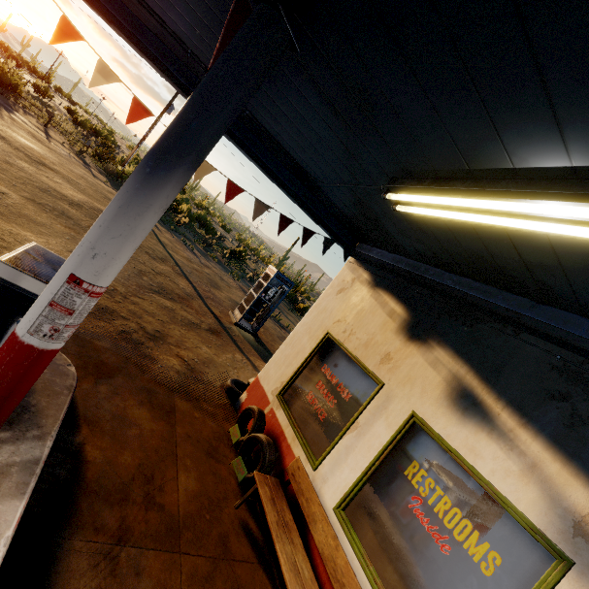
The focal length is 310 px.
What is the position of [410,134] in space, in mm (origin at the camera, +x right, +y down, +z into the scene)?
(877, -1204, 2323)

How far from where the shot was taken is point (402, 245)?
4680 mm

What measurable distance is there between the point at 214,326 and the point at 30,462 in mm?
7599

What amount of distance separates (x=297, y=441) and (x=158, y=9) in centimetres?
582

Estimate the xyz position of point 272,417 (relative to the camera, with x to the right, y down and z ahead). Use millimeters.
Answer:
(-400, 2229, 5617)

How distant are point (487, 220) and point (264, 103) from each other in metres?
2.83

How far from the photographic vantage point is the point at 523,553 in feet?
8.25

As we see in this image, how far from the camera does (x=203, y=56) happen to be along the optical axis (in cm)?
370

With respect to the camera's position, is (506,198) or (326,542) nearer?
(506,198)

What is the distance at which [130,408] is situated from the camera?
4.49m

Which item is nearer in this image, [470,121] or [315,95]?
[470,121]

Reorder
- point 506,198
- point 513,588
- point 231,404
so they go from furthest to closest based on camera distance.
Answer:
point 231,404, point 513,588, point 506,198

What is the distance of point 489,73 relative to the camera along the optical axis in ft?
4.99

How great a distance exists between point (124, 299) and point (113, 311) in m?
0.97

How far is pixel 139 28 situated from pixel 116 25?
0.85 ft

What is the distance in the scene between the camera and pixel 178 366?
6404mm

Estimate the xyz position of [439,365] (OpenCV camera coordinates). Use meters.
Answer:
(1.81, 0.89, 3.86)

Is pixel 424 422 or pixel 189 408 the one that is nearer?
pixel 424 422

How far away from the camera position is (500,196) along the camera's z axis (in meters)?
2.04

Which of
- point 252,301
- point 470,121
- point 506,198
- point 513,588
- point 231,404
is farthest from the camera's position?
point 252,301

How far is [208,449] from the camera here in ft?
15.9

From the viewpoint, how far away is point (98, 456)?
3499 mm

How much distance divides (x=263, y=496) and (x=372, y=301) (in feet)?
10.9
